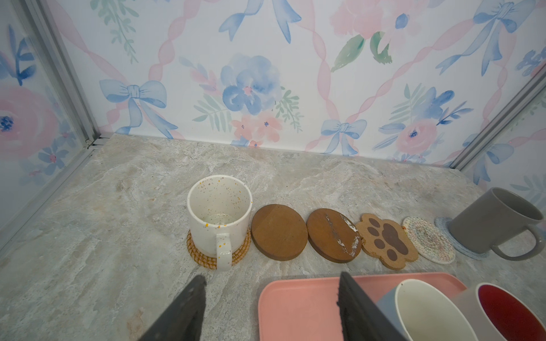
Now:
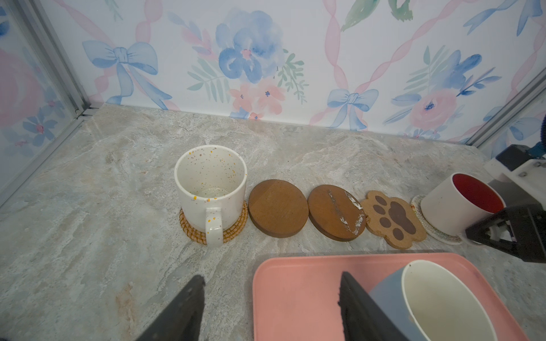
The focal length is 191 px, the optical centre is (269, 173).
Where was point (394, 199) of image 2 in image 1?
[387, 221]
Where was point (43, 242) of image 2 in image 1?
[57, 270]
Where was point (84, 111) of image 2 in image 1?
[94, 140]
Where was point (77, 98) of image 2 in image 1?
[88, 129]
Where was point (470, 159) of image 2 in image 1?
[454, 181]
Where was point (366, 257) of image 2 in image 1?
[363, 278]
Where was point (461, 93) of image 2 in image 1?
[440, 122]
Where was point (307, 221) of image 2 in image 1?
[307, 244]
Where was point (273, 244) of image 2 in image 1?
[276, 267]
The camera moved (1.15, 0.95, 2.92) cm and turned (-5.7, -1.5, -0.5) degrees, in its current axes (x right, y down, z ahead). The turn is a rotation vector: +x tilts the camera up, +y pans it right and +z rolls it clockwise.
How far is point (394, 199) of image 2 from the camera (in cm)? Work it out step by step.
In image 1: (387, 221)
Lens distortion: small
Without the rotation = (387, 221) rotated by (5.7, 1.5, 0.5) degrees = (391, 203)
Disparity in y = 203 - 199 = 4 px, too small to triangulate
Depth ≈ 39.9 cm
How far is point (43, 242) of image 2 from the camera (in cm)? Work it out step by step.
In image 1: (57, 270)
Lens distortion: small, but non-square pixels can throw off triangulation
Depth ≈ 24.9 cm
